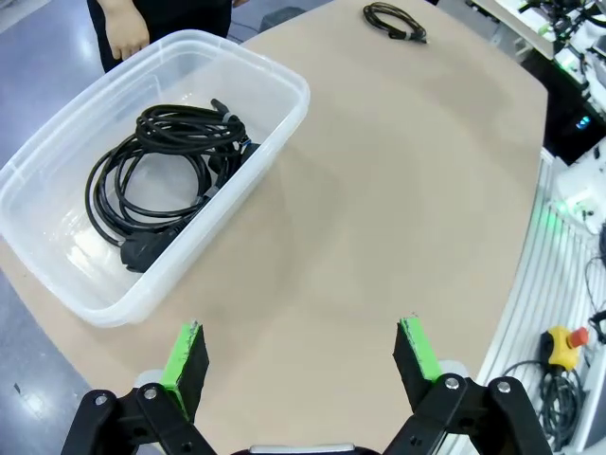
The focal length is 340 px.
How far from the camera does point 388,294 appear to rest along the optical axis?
401mm

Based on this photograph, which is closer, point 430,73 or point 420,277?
point 420,277

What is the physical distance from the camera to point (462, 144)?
552 mm

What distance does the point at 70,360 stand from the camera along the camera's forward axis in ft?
0.95

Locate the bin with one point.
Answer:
(283, 114)

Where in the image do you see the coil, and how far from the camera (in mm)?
(392, 19), 716 mm

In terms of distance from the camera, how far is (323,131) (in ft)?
1.61

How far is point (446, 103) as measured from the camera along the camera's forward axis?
59.5 cm

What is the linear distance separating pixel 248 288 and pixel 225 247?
0.05 metres

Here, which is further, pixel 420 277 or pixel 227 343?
pixel 420 277

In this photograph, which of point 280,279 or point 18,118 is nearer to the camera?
point 280,279

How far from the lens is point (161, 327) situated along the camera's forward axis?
331mm

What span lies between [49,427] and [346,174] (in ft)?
4.49

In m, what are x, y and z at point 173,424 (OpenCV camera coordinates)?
(-0.034, 0.051, 0.078)

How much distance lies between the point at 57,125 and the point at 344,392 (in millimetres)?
419

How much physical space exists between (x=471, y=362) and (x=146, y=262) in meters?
0.40

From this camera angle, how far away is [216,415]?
304 mm

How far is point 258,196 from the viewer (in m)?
0.42

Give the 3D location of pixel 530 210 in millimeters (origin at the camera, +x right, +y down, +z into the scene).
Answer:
(415, -41, 525)
